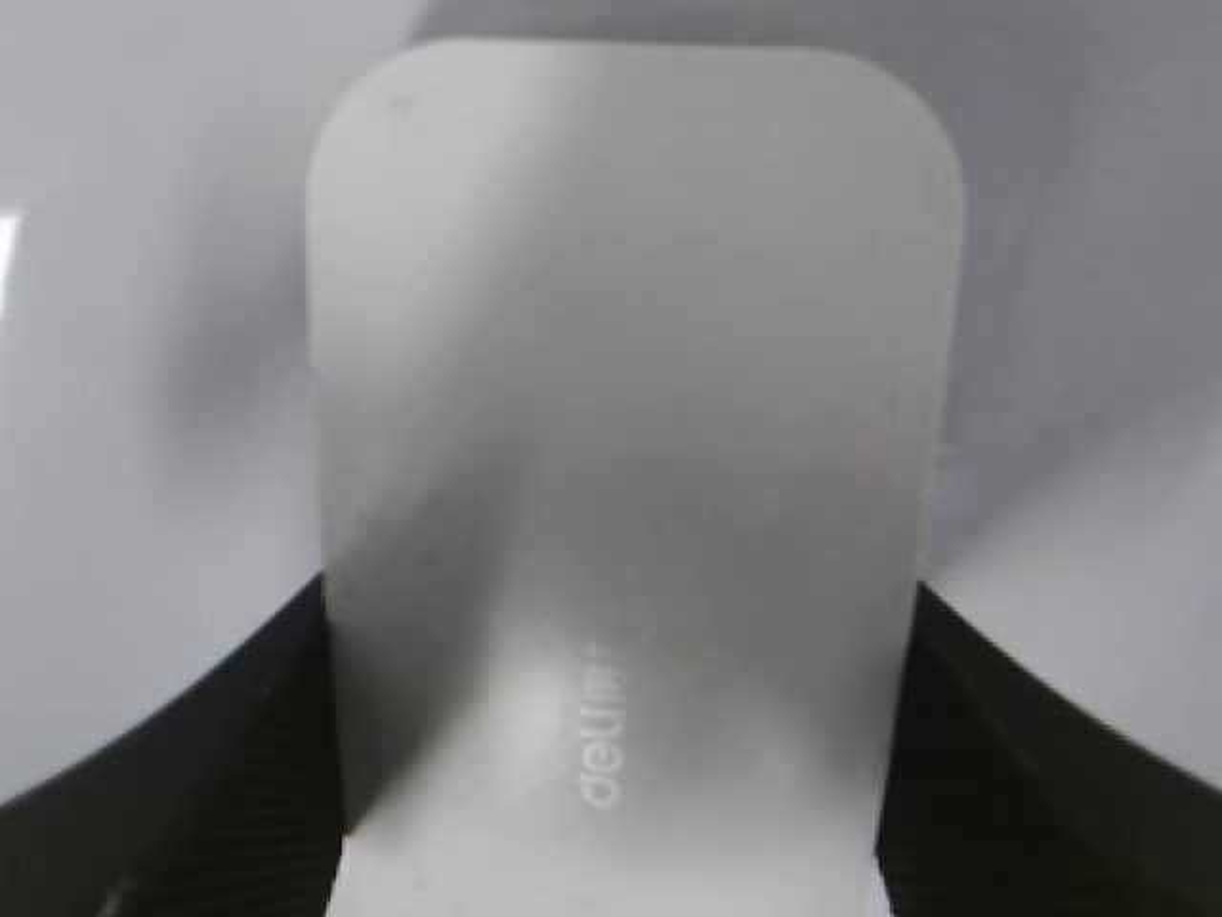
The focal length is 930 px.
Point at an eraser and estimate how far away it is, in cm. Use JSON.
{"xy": [631, 440], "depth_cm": 9.1}
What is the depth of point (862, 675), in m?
0.096
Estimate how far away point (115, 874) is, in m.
0.060
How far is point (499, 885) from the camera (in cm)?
10.5
